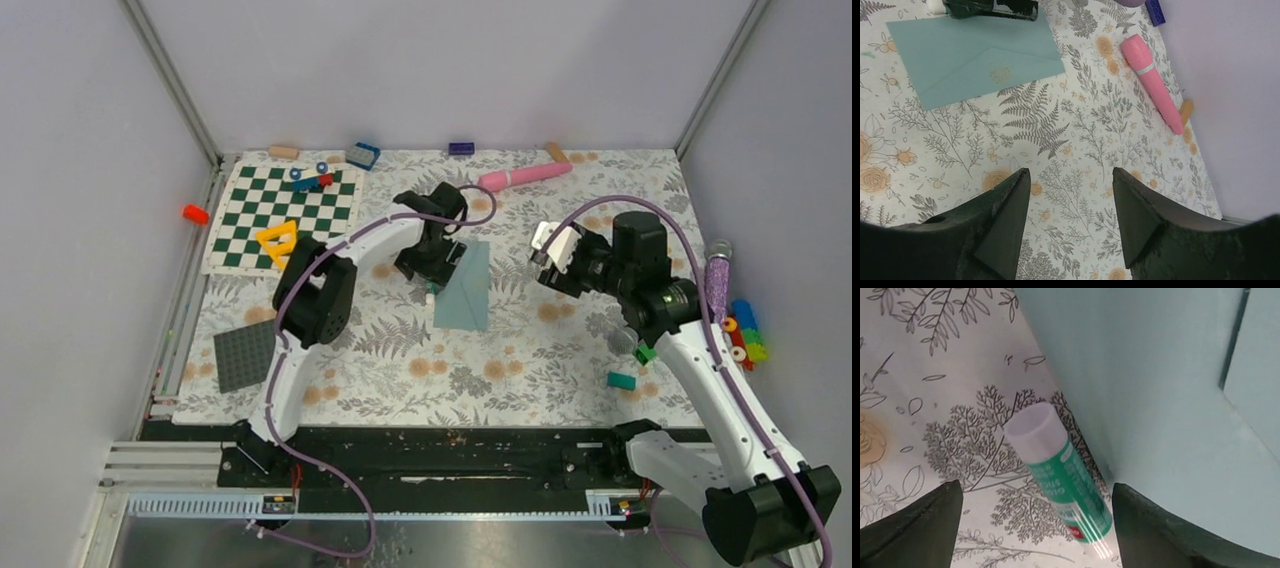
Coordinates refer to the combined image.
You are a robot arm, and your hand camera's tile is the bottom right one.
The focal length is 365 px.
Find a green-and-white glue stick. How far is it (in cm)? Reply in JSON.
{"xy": [1061, 474], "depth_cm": 13.0}
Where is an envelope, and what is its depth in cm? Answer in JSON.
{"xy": [1153, 354], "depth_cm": 12.0}
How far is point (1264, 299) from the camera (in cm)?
10.8
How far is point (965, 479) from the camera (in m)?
0.159
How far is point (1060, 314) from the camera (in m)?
0.114
